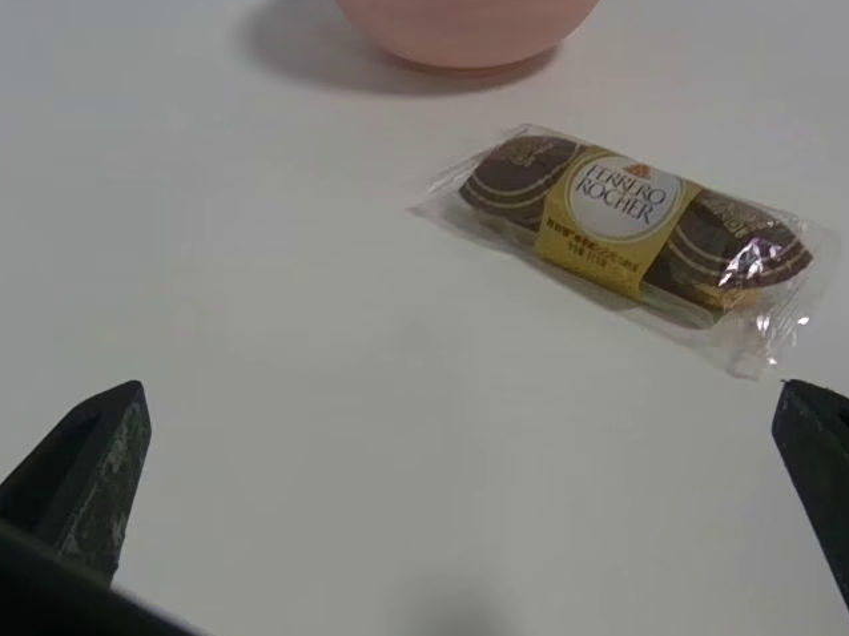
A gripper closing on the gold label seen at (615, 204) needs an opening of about 4.0 centimeters.
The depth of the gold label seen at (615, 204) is 27.0 centimeters.
